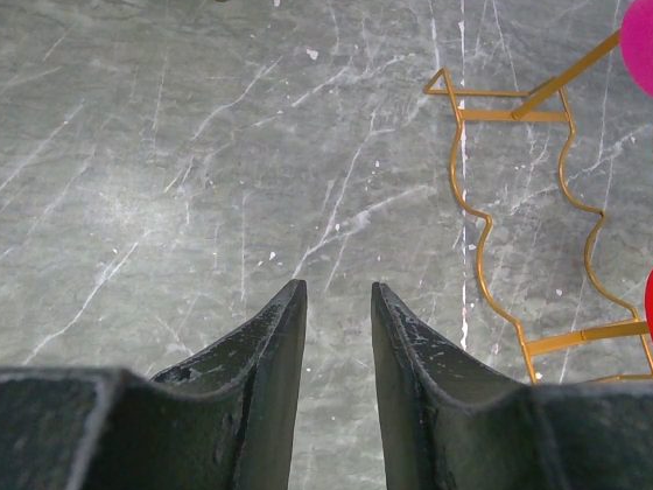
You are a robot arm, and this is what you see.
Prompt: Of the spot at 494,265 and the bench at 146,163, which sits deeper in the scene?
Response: The spot at 494,265.

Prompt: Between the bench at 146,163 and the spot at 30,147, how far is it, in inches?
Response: 3.4 inches.

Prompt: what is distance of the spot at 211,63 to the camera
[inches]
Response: 17.1 inches.

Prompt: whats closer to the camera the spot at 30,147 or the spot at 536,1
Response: The spot at 30,147.

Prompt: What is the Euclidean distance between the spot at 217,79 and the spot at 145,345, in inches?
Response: 9.8 inches.

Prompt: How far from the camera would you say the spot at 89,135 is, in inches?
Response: 15.1 inches.

